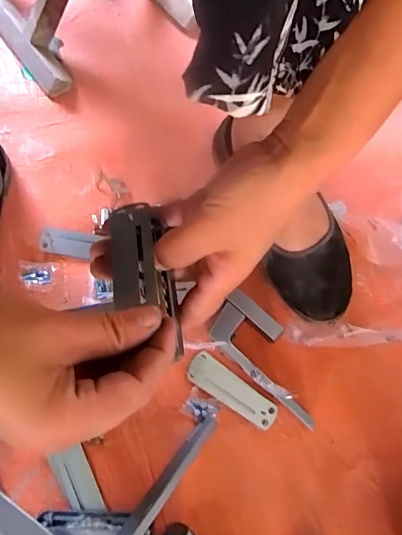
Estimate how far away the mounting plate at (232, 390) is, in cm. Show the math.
Opposite edges: (190, 361), (273, 423)
Real span ≈ 10.3 cm
Apparent span = √((273 − 190)² + (423 − 361)²) = 104 px
Focal length ≈ 420 px
Depth = focal length × real span ÷ apparent span = 420 × 10.3 ÷ 104 = 41.6 cm
